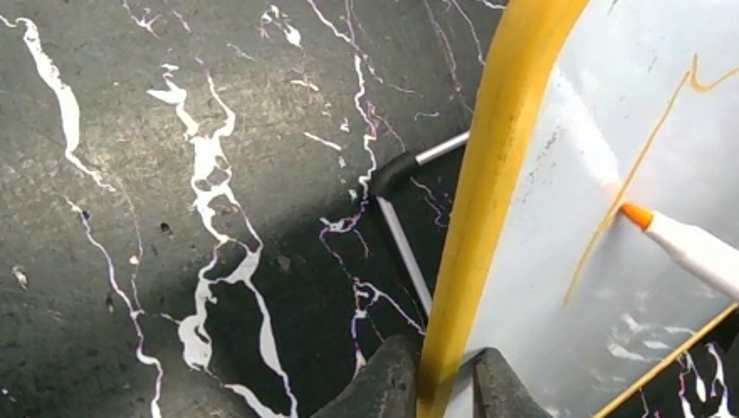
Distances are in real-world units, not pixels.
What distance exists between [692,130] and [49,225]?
222 millimetres

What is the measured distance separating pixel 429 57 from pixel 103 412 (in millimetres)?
202

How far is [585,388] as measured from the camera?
0.715 ft

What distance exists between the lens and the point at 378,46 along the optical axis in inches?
12.98

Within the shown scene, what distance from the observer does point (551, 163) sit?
0.340 ft

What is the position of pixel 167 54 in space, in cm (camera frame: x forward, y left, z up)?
(29.2, 7.6, 5.8)

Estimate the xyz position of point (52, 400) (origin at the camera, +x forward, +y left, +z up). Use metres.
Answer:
(0.261, 0.109, -0.067)

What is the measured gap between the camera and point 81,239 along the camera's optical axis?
0.892 feet

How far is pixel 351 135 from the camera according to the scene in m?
0.320

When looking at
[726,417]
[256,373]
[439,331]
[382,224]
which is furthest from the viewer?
[726,417]

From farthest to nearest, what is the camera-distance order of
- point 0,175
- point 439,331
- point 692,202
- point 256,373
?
point 256,373 > point 0,175 > point 692,202 > point 439,331

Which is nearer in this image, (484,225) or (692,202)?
(484,225)

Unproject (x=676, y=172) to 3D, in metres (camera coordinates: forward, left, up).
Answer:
(0.136, -0.060, 0.007)

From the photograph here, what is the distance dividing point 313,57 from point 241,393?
142 mm

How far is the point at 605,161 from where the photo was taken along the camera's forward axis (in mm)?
114

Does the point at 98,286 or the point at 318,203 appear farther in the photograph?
the point at 318,203

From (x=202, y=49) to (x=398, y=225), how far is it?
0.107 meters

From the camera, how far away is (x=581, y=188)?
11.6 cm

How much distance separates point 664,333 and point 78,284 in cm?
20.4

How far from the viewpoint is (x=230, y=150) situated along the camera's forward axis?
0.976 feet

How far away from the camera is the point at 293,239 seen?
0.303 metres

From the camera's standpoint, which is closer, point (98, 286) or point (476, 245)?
point (476, 245)

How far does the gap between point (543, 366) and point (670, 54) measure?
9.5 cm
